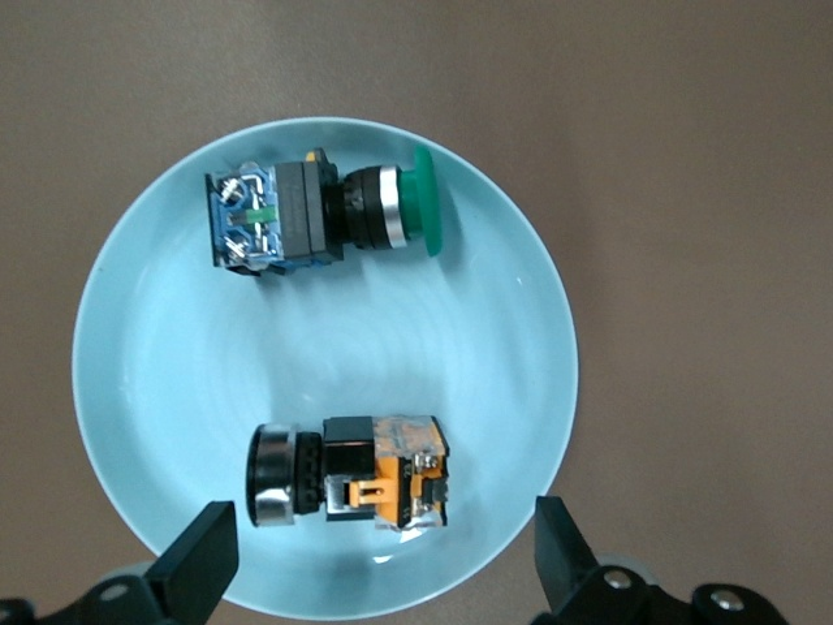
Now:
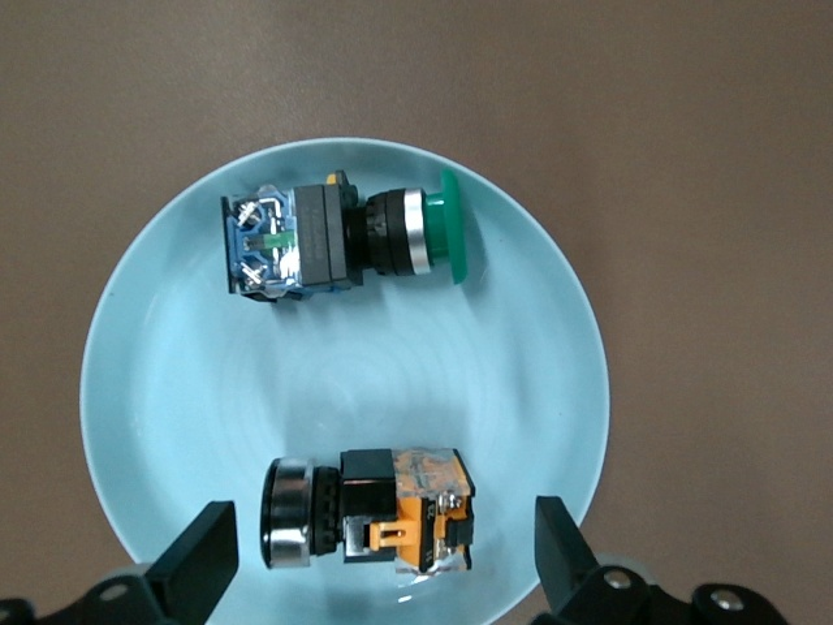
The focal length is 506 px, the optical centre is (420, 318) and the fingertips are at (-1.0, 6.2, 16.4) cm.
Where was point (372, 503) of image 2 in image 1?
[351, 463]
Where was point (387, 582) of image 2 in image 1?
[368, 540]
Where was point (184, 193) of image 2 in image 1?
[169, 171]
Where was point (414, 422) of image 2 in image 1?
[394, 391]
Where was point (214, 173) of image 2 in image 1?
[197, 152]
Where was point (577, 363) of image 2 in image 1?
[547, 336]
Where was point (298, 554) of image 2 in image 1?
[282, 511]
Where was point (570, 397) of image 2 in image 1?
[542, 367]
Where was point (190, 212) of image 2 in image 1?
[175, 190]
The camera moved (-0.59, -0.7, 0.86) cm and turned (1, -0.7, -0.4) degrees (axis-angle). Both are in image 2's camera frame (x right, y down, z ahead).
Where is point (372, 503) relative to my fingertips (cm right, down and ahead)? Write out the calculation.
Same point in image 1: (351, 463)
Lens distortion: small
With the camera's turn undone = (351, 463) rotated by (-1, 0.7, 0.4) degrees = (356, 472)
Shift in y = 472 - 503 = -31 px
Pixels from centre = 472 - 318 = 154 px
Depth = (focal length · move down - pixels from centre · move ahead) / shift = (506 · (-0.7) - 154 · 0.86) / (-31) = (-354.2 - 132.44) / (-31) = -486.64 / (-31) = 15.7 cm
Right of the camera = (x - centre x) · depth / focal length = (372 - 420) · 15.7 / 506 = -1.5 cm
Down from the camera = (y - centre y) · depth / focal length = (503 - 318) · 15.7 / 506 = 5.7 cm
Offset = (right, down, depth) - fingertips = (-1.5, 5.7, 15.7) - (-1.0, 6.2, 16.4) = (-0.5, -0.5, -0.7) cm
Between the fingers? yes
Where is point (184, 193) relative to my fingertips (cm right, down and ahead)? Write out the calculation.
Same point in image 1: (169, 171)
Lens distortion: small
With the camera's turn undone = (169, 171) rotated by (-1, 0.7, 0.4) degrees = (179, 180)
Shift in y = 180 - 193 = -13 px
Pixels from centre = 180 - 318 = -138 px
Depth = (focal length · move down - pixels from centre · move ahead) / shift = (506 · (-0.7) - (-138) · 0.86) / (-13) = (-354.2 - (-118.68)) / (-13) = -235.52 / (-13) = 18.1 cm
Right of the camera = (x - centre x) · depth / focal length = (184 - 420) · 18.1 / 506 = -8.4 cm
Down from the camera = (y - centre y) · depth / focal length = (193 - 318) · 18.1 / 506 = -4.5 cm
Offset = (right, down, depth) - fingertips = (-8.4, -4.5, 18.1) - (-1.0, 6.2, 16.4) = (-7.4, -10.7, 1.7) cm
Between the fingers? no
